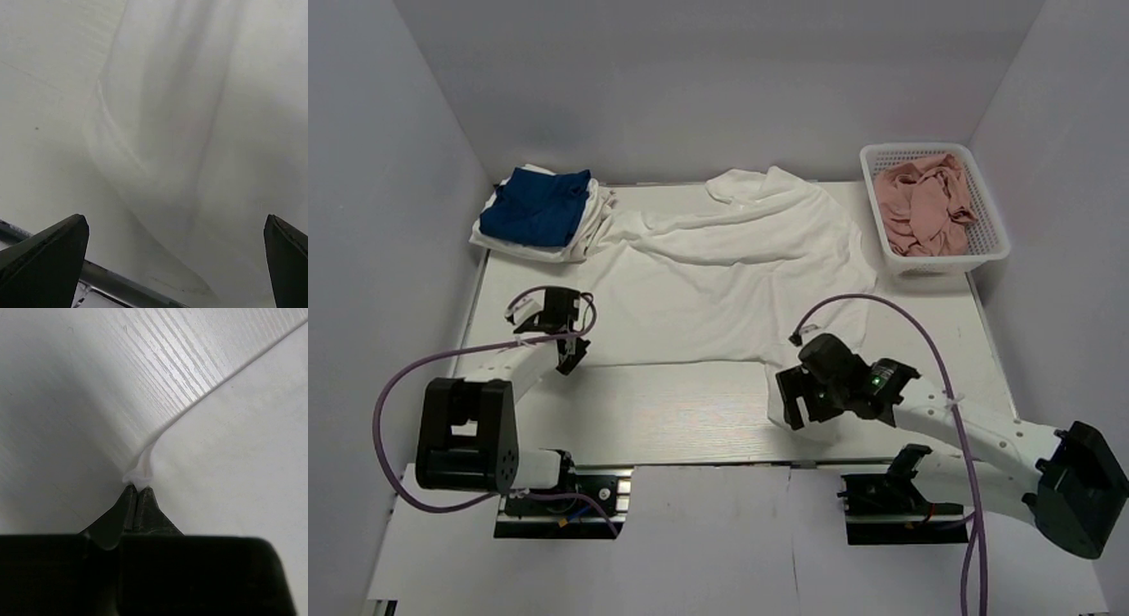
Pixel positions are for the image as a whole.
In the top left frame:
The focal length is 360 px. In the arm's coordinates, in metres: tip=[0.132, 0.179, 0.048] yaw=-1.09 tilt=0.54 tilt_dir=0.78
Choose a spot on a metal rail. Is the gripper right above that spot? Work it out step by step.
Metal rail: pixel (171, 304)
Going straight down, the gripper lands at: (191, 189)
Error right in the image ≈ -0.013 m
Error up in the image ≈ -0.080 m
Image right, in the arm's axes = (cos(yaw), sin(yaw)) = (cos(-1.09), sin(-1.09)) = (0.462, -0.887)
Image up, in the arm's axes = (-sin(yaw), cos(yaw)) = (0.887, 0.462)
Move = error right × image right + error up × image up = -0.013 × (0.462, -0.887) + (-0.080) × (0.887, 0.462) = (-0.077, -0.025) m
Goal = tip + move = (0.132, 0.179) + (-0.077, -0.025) = (0.055, 0.154) m
Distance to move = √((-0.077)² + (-0.025)²) = 0.081 m
Lined up (within 0.02 m)? 0.081 ≥ 0.02, so no
